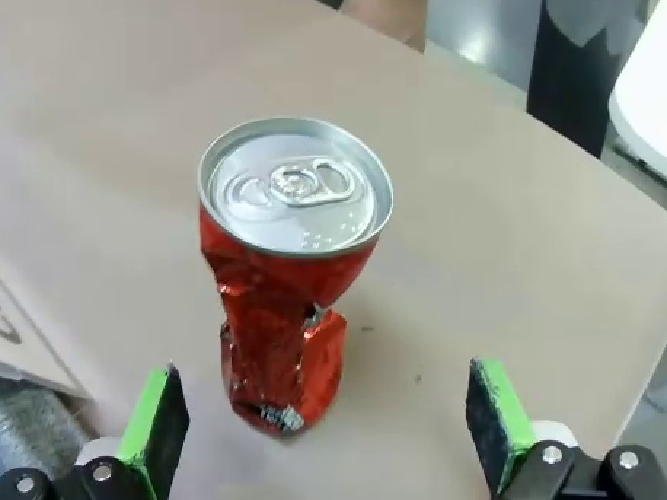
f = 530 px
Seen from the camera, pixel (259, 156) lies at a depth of 0.14 m.
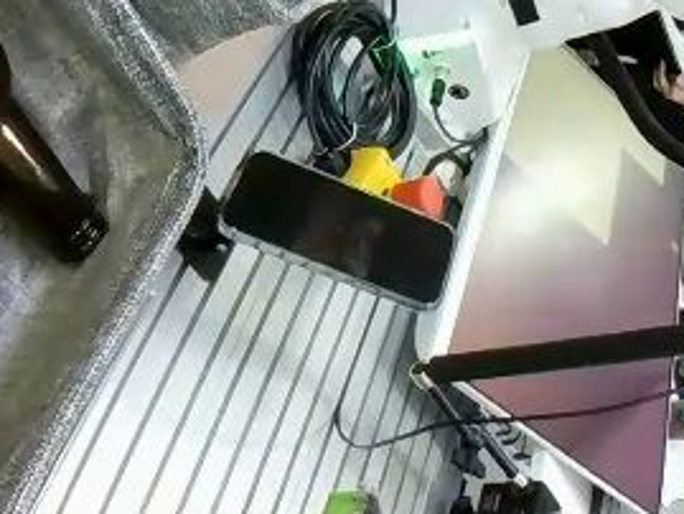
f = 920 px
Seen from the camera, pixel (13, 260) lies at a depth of 0.37 m.
